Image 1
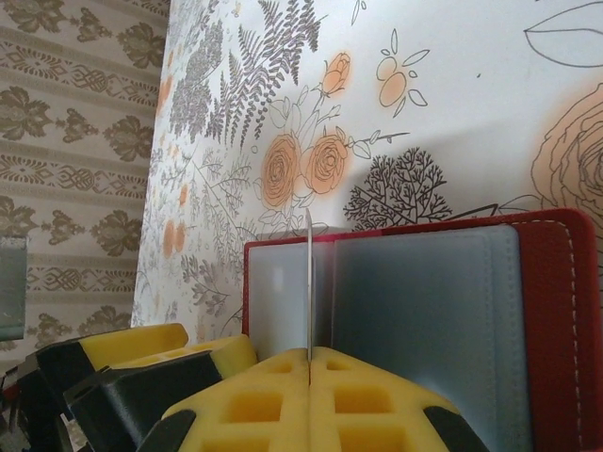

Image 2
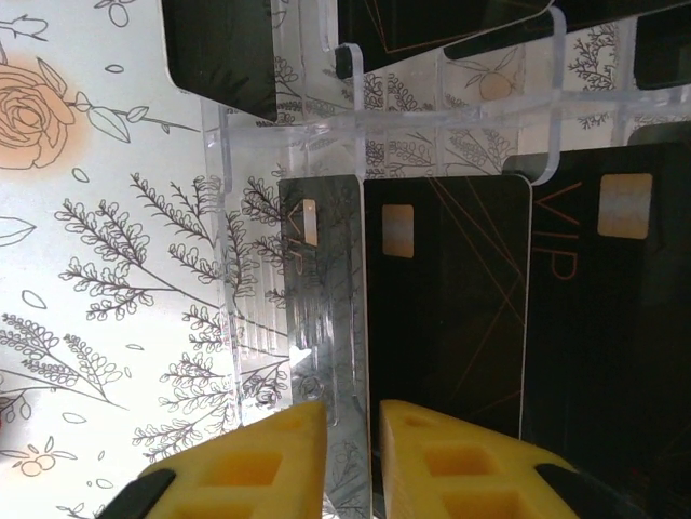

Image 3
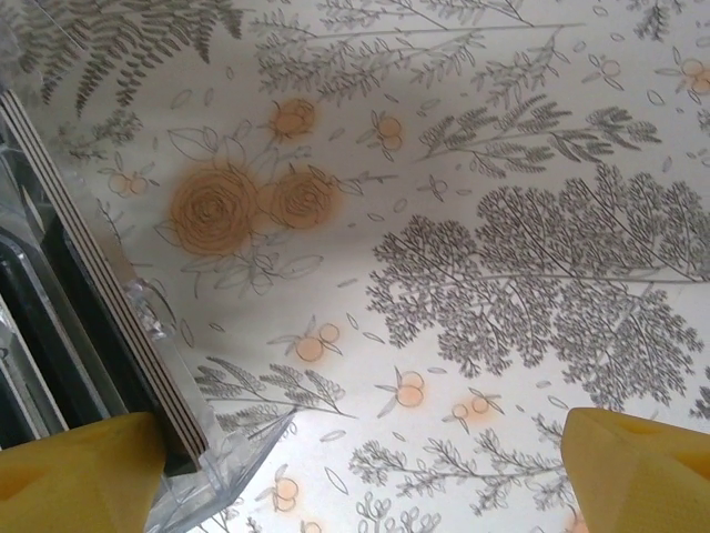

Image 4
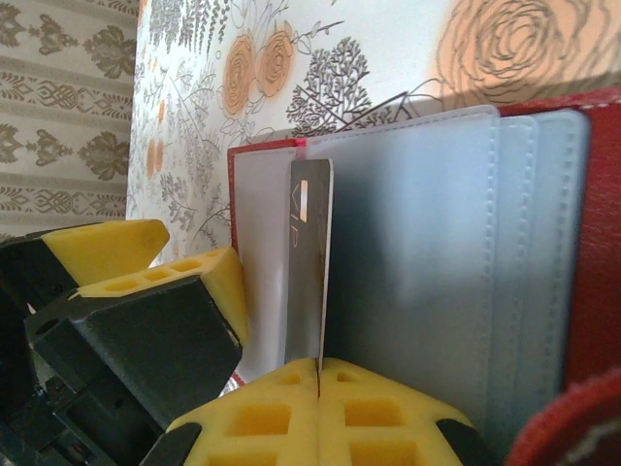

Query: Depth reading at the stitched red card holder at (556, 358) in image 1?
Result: Roughly 0.071 m
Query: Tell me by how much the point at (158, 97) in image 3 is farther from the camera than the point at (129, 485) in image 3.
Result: Roughly 0.126 m
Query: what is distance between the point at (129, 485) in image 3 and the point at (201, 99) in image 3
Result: Roughly 0.177 m
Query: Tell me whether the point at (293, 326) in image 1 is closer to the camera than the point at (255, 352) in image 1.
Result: Yes
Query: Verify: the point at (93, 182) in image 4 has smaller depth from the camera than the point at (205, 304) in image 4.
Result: No
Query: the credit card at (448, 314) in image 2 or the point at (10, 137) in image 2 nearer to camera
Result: The credit card at (448, 314) in image 2
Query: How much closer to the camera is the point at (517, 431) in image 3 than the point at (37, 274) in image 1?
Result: 0.305 m
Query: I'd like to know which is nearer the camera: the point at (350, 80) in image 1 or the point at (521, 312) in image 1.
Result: The point at (521, 312) in image 1
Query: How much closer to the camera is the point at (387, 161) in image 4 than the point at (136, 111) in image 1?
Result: 0.458 m
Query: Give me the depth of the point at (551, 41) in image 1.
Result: Roughly 0.089 m
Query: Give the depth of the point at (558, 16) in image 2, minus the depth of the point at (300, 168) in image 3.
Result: -0.133 m
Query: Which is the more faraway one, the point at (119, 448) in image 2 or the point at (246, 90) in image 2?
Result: The point at (119, 448) in image 2
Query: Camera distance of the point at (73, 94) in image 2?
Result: Roughly 0.110 m
